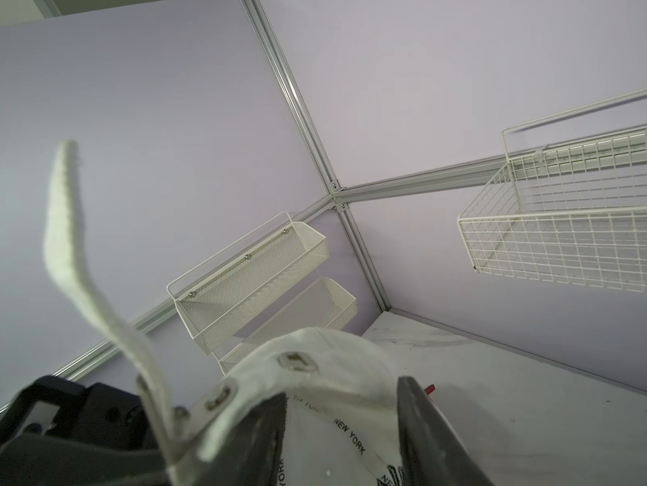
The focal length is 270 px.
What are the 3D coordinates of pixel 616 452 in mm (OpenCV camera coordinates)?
(417, 277, 370)

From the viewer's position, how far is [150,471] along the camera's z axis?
83mm

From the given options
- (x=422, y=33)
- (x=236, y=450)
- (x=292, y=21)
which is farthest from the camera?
(x=292, y=21)

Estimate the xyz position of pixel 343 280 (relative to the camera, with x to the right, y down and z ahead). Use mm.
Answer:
(67, 106, 852)

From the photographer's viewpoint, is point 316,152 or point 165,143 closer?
point 165,143

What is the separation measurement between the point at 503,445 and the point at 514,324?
21.8cm

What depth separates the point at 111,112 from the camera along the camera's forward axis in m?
0.553

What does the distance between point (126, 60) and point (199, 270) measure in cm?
42.4

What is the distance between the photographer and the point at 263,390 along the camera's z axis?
7.9cm

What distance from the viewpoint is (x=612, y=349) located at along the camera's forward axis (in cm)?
42.9

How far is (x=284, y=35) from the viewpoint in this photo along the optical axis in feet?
2.130

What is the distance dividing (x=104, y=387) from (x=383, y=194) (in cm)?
59.8

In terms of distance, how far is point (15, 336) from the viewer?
505 millimetres

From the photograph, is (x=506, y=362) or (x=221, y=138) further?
(x=221, y=138)

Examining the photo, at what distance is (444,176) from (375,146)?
0.596 feet

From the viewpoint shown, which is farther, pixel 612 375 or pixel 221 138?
pixel 221 138

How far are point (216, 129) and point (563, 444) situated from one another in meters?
0.858

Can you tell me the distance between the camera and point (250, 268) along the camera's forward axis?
0.678m

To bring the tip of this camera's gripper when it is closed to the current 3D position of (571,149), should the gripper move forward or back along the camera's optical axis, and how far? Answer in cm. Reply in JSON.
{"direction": "forward", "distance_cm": 22.2}

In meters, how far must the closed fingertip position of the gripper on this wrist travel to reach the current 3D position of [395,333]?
0.742

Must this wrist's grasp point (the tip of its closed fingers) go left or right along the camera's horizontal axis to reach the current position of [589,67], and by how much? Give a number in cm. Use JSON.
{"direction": "right", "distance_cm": 29.2}

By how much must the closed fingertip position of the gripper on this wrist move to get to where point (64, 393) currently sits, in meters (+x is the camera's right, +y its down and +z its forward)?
(-0.121, 0.014, 0.033)

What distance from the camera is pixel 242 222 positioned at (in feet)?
2.257

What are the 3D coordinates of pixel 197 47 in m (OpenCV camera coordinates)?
(-0.284, -0.414, 0.622)

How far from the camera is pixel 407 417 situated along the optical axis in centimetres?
8.2

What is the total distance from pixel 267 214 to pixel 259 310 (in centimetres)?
24.3

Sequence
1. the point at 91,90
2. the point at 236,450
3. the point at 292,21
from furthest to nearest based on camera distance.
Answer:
the point at 292,21 > the point at 91,90 > the point at 236,450
